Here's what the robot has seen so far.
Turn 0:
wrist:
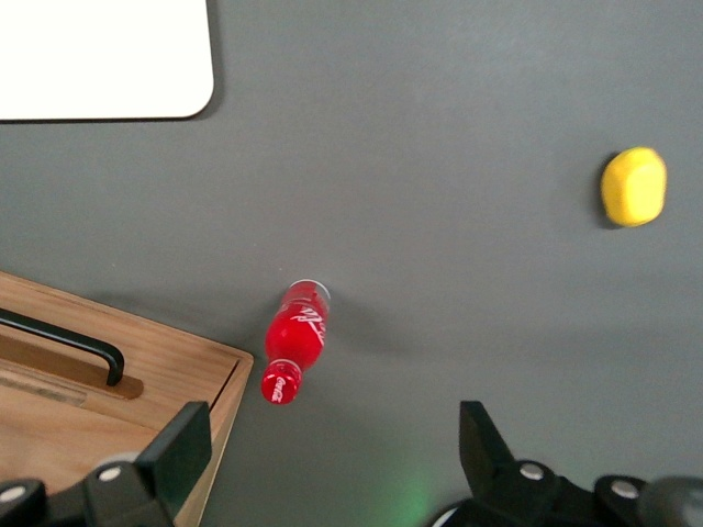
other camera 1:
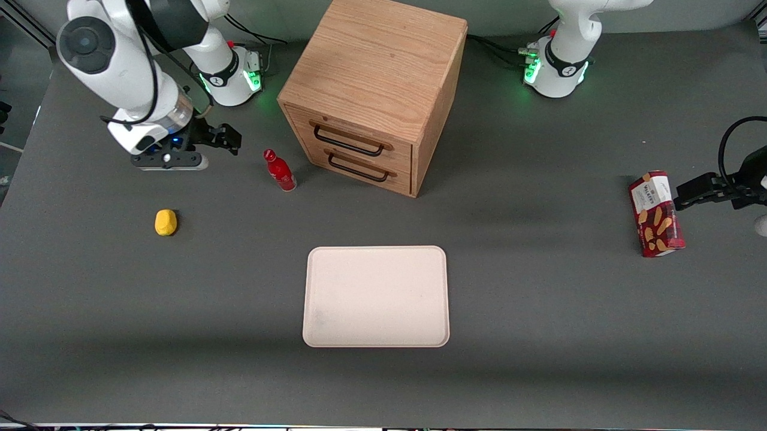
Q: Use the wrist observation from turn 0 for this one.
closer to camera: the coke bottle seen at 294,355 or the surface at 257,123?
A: the coke bottle seen at 294,355
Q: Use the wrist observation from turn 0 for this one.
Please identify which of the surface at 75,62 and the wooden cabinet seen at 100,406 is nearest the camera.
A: the wooden cabinet seen at 100,406
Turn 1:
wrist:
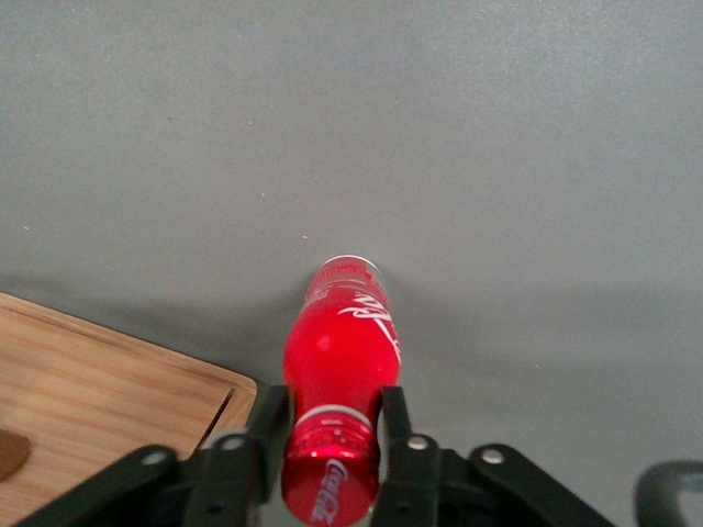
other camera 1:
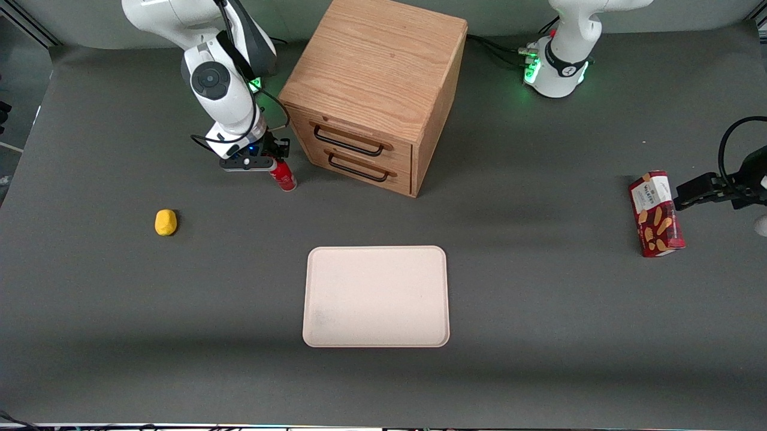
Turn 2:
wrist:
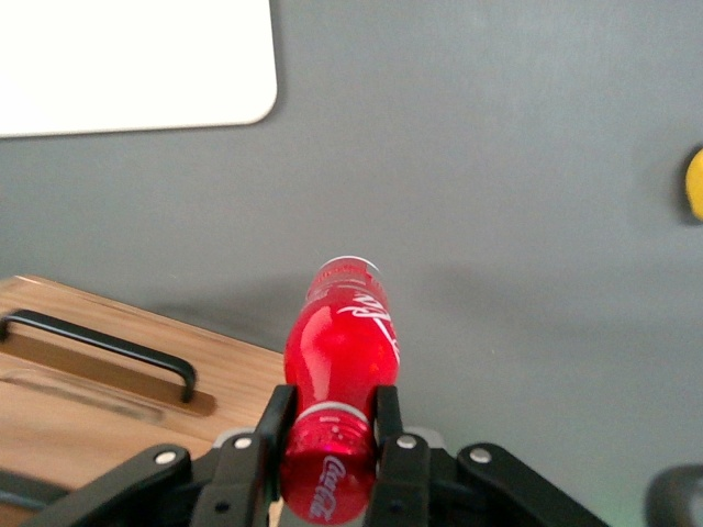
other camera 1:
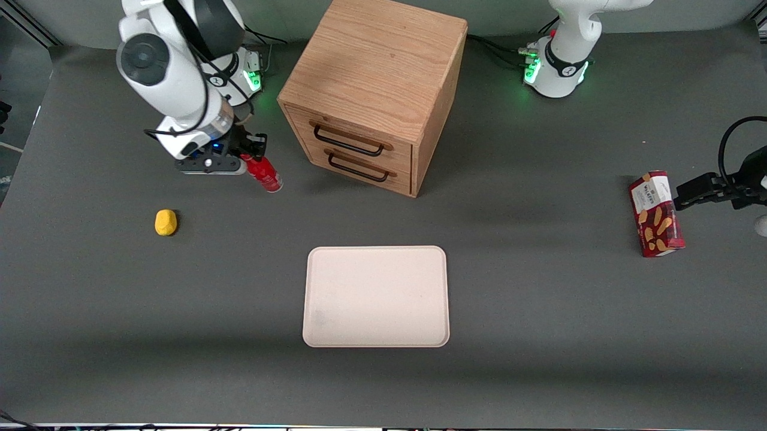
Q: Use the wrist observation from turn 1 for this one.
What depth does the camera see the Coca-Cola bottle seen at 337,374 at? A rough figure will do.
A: 6 in
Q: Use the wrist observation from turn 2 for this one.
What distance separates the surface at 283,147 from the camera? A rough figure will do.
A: 17 in
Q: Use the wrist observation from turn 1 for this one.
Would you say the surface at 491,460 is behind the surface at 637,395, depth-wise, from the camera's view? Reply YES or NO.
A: NO
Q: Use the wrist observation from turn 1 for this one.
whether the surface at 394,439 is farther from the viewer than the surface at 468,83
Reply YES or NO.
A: NO
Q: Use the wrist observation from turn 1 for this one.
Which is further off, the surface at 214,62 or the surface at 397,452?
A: the surface at 214,62
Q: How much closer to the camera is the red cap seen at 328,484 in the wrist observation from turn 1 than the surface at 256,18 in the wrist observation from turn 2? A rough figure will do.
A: 11 in
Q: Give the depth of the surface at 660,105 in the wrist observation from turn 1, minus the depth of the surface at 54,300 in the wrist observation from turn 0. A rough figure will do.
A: -7 in
